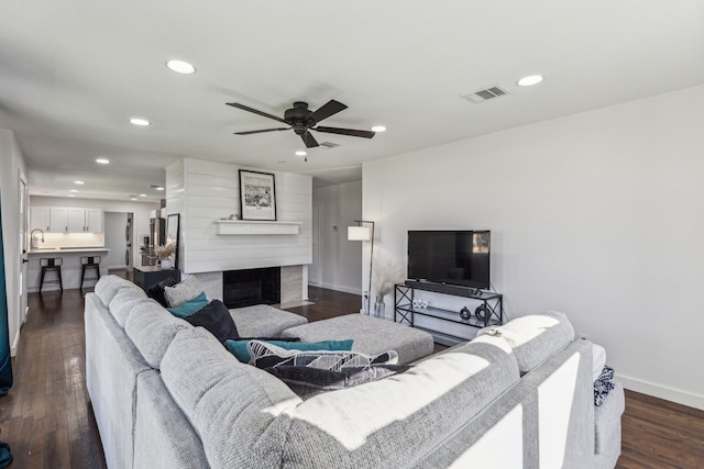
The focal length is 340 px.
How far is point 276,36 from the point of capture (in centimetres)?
199

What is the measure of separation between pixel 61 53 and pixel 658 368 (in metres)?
4.99

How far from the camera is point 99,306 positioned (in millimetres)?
2406

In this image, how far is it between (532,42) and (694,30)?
34.1 inches

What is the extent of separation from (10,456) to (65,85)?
2522 millimetres

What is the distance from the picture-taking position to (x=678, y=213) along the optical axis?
9.12 feet

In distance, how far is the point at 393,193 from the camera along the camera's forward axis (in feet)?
16.7

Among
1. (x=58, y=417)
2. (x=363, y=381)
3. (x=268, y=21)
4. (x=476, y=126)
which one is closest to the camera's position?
(x=363, y=381)

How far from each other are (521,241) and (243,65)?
317 centimetres

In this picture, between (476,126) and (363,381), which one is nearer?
(363,381)

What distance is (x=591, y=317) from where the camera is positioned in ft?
10.6

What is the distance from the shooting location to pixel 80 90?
2699 millimetres

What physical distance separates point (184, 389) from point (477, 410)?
0.85 metres

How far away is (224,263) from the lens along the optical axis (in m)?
5.48

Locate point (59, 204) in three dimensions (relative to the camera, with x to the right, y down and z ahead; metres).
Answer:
(-7.95, -0.81, 9.35)

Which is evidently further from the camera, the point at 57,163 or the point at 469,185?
the point at 57,163

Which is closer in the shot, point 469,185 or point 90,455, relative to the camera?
point 90,455

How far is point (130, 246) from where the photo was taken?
1066 cm

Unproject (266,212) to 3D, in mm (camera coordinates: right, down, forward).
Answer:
(-1463, -378, 5898)

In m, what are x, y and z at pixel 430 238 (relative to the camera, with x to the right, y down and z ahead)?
(0.99, 0.06, 4.33)

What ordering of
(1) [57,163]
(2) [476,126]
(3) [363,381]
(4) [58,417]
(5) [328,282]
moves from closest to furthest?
(3) [363,381]
(4) [58,417]
(2) [476,126]
(1) [57,163]
(5) [328,282]

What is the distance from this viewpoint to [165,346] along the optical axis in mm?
1337

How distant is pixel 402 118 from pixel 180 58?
1982mm
